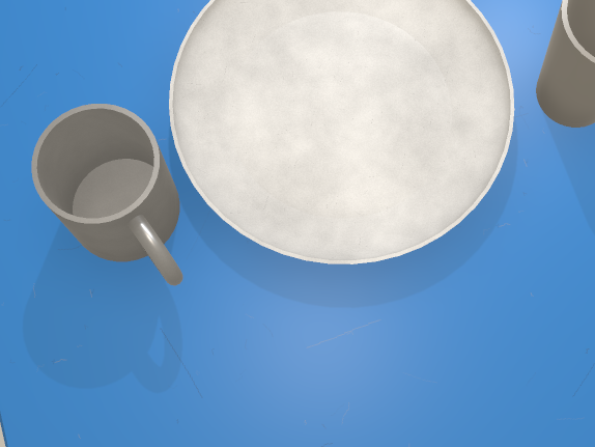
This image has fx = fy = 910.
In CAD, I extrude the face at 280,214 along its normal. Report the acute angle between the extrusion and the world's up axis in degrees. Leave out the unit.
22
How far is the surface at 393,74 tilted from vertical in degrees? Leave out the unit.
90
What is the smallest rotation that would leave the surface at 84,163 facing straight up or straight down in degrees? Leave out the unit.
90
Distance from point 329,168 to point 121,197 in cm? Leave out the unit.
13
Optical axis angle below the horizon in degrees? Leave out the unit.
73
